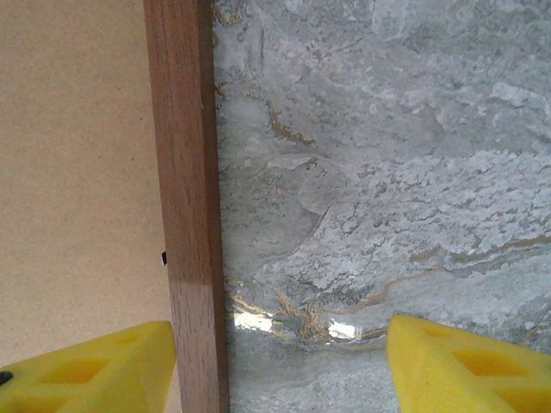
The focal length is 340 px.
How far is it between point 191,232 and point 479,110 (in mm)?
100

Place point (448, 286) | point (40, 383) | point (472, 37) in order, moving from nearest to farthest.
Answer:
point (40, 383), point (472, 37), point (448, 286)

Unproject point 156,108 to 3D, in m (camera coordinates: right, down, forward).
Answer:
(-0.036, -0.029, 0.100)

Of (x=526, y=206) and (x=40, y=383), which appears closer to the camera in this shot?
(x=40, y=383)

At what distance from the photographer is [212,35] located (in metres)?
0.10

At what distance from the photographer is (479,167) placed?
0.361 feet

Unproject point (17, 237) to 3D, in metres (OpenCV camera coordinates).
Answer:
(-0.094, 0.011, 0.120)

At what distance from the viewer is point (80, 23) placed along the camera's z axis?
0.10 m

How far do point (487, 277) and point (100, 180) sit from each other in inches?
5.54

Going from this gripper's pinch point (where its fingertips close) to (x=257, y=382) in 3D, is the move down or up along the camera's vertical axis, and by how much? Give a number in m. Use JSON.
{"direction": "down", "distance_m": 0.037}

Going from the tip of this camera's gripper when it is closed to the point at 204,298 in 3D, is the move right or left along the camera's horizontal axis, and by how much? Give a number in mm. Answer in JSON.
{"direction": "left", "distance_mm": 26}

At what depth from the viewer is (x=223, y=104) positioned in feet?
0.36

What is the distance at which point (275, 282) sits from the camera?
0.410 ft

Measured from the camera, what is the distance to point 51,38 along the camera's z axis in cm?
10.3

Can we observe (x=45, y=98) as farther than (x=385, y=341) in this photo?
No

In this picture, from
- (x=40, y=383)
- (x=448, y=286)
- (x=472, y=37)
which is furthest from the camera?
(x=448, y=286)

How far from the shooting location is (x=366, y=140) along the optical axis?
0.361 feet

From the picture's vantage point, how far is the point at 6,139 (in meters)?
0.11

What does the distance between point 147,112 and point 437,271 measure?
114mm

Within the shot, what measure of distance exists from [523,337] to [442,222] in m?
0.06

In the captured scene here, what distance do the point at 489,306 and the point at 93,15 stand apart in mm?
166

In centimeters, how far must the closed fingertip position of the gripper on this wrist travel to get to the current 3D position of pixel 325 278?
3.6

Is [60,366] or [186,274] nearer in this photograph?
[60,366]

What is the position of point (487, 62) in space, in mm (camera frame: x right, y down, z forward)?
(65, -44, 102)

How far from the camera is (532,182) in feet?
0.36

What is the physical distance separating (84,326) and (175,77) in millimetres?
100

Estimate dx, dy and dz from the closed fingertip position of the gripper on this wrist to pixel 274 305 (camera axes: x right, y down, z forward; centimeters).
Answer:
(-0.2, 0.2, 3.4)
